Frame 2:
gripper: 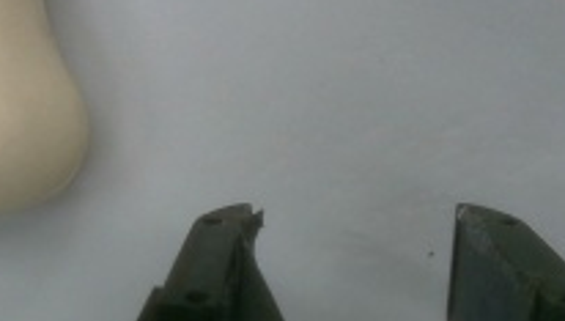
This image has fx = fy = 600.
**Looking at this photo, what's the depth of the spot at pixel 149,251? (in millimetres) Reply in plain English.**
Approximately 145mm.

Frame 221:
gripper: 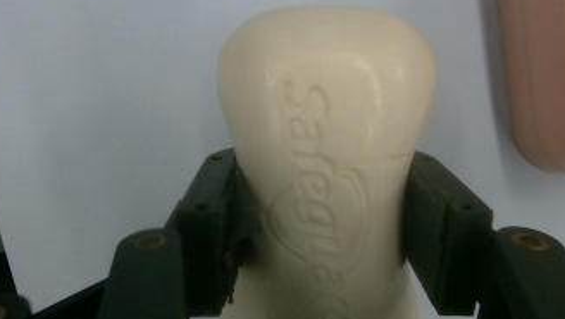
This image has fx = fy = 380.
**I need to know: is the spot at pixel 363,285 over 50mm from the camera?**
yes

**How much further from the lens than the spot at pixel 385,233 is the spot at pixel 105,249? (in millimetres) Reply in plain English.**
About 70mm further away.

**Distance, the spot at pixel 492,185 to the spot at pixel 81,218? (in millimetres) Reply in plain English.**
Straight line: 172mm.

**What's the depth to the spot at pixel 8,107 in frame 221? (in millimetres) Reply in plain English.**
Roughly 147mm.

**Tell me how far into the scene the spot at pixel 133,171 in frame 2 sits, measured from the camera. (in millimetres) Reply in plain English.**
It's about 147mm away.

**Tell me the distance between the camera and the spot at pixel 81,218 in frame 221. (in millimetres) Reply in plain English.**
The spot at pixel 81,218 in frame 221 sits about 154mm away.

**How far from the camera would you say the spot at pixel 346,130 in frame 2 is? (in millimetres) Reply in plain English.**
It's 145mm away.

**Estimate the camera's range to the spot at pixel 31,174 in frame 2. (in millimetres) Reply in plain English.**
131mm from the camera.

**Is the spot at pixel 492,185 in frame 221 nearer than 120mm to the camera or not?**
no

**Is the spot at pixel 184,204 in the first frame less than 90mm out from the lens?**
no

